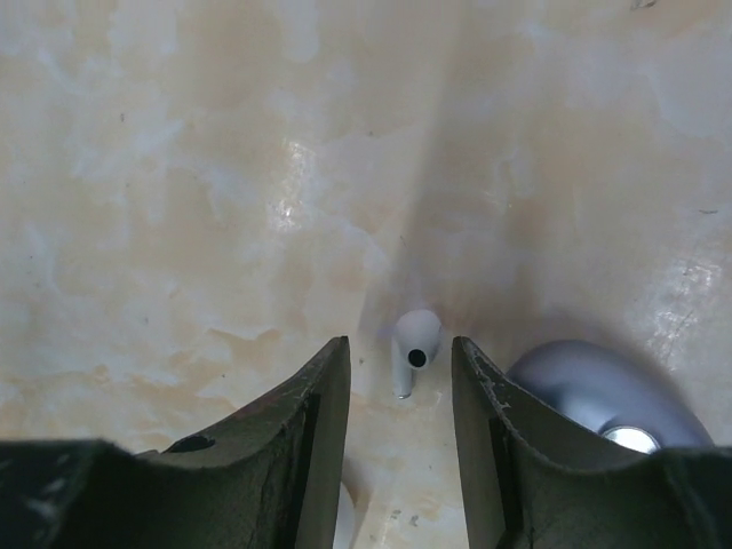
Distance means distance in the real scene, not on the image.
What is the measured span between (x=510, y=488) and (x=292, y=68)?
0.442ft

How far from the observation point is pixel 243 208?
169 millimetres

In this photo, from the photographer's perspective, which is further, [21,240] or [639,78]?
[21,240]

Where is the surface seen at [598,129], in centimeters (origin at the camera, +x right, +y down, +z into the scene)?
(6.3, -3.9, 12.7)

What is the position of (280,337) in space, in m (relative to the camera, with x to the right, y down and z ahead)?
(-0.029, 0.022, 0.175)

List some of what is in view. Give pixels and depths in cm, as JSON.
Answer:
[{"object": "white earbud", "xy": [414, 349], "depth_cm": 15.2}, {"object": "table", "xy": [158, 172], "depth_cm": 17.8}, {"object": "grey case", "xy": [598, 395], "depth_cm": 12.3}]

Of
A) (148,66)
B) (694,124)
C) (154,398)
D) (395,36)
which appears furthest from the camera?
(154,398)

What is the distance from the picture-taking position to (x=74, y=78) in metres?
0.18

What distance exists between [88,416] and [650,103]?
234 mm

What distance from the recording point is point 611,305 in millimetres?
135

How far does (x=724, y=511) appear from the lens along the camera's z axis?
29 mm

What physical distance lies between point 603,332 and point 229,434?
108 mm

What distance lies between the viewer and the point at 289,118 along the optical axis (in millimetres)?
157

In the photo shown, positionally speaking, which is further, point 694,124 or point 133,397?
point 133,397

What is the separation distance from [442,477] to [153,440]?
0.12 m

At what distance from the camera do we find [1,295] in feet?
0.71

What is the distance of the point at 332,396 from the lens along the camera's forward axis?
0.352 feet

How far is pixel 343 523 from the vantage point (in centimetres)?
17.4
